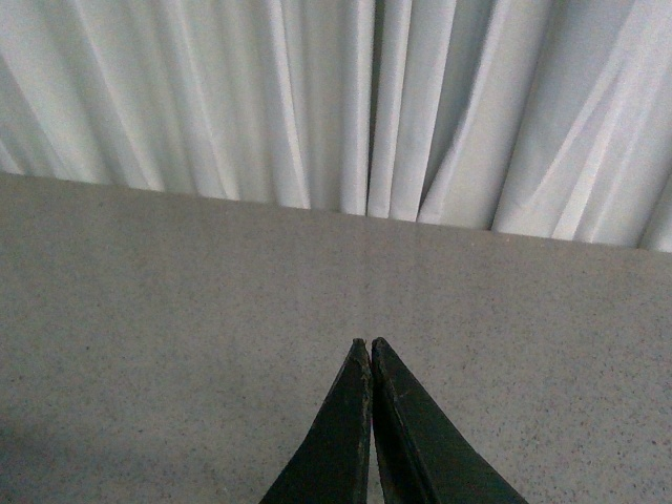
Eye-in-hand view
So how much further back is the spot at pixel x=423, y=185 than the spot at pixel x=254, y=407, then? 21.7 cm
What's the range from the camera to the spot at pixel x=121, y=17? 56.7 cm
is there a white pleated curtain here yep
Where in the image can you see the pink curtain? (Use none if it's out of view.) none
